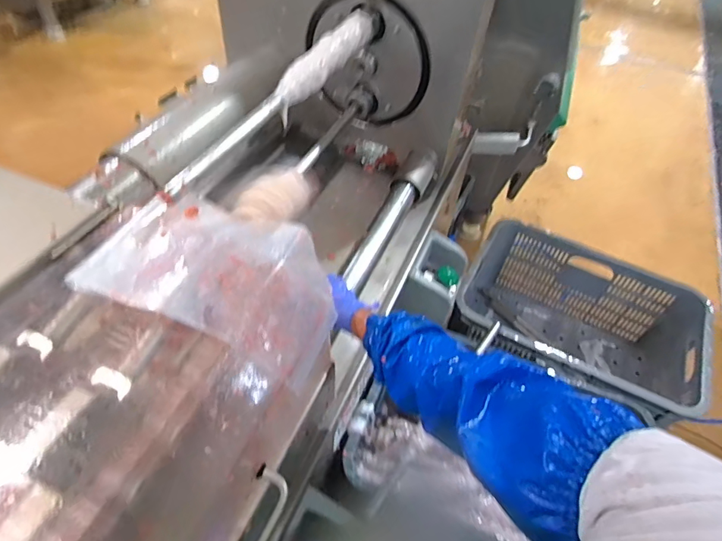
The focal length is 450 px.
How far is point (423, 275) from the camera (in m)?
0.855
